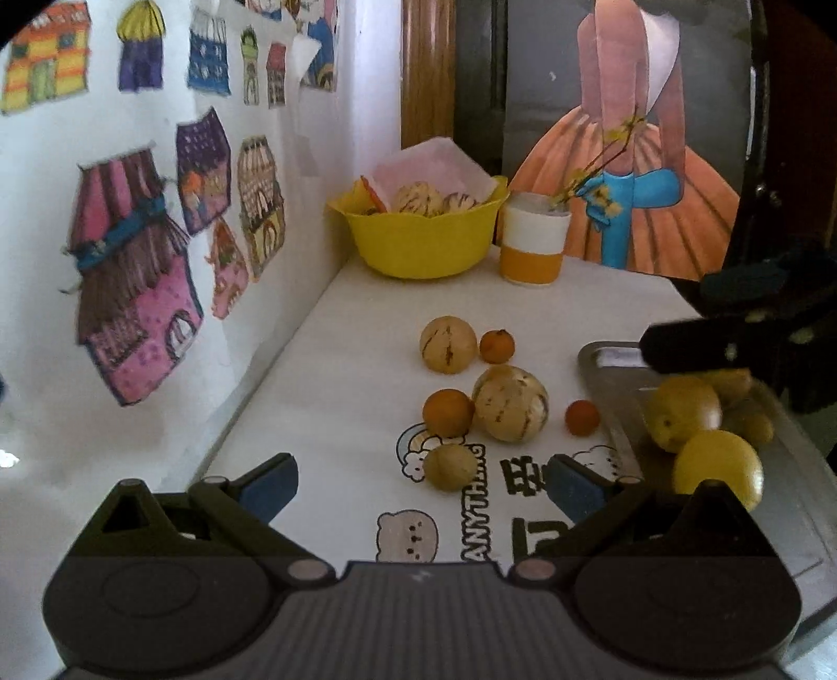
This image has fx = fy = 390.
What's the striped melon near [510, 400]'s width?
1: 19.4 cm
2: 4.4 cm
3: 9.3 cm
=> 2
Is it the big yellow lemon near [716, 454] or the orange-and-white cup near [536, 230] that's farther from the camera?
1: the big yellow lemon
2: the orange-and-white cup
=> 2
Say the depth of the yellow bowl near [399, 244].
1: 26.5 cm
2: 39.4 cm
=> 2
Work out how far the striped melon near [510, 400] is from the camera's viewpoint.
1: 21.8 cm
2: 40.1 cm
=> 1
